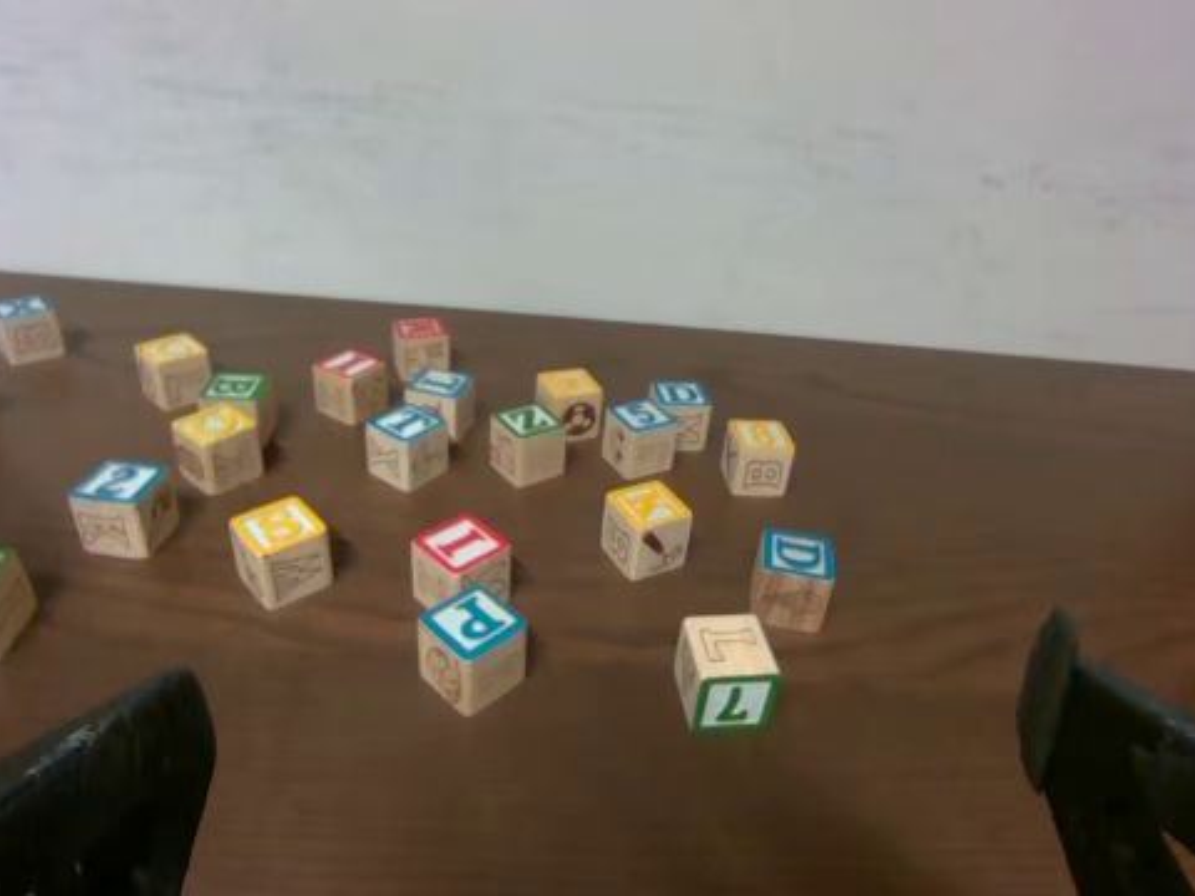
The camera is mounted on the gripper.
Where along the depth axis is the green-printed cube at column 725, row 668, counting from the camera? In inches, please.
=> about 11.3 in
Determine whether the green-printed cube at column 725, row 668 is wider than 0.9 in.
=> yes
